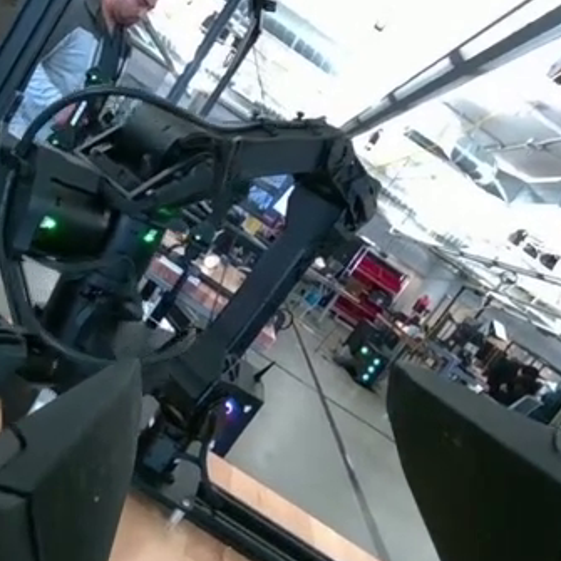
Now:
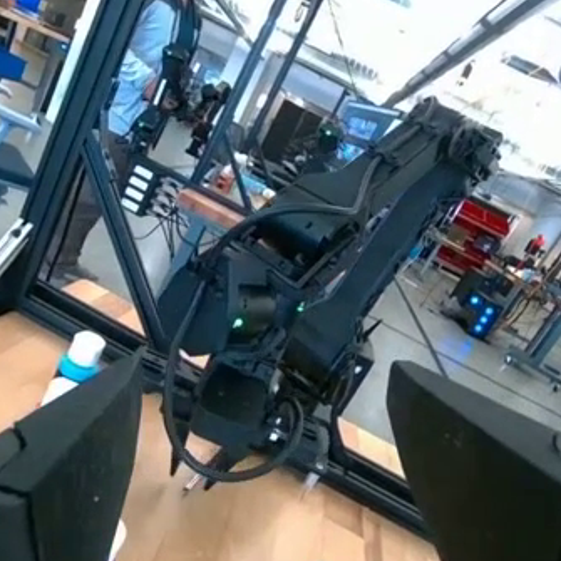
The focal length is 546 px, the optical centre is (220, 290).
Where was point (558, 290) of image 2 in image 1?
[438, 348]
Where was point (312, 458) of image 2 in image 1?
[181, 493]
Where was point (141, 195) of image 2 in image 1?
hidden
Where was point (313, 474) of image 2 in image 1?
[179, 511]
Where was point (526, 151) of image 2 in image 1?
[420, 218]
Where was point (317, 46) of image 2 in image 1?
[242, 93]
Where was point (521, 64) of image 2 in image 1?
[420, 139]
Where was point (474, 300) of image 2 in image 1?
[364, 350]
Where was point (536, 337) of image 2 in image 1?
hidden
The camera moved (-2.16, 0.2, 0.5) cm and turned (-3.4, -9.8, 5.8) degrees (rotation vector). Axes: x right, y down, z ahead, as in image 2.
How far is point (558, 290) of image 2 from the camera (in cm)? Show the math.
Same point in image 1: (438, 348)
Lens distortion: small
Without the rotation = (438, 348) rotated by (3.4, 9.8, -5.8) degrees = (558, 290)
Disparity in x = 558 − 558 = 0 px, too small to triangulate
Depth ≈ 506.4 cm
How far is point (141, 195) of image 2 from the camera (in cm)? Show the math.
Same point in image 1: hidden, so can't triangulate
Depth ≈ 195.2 cm
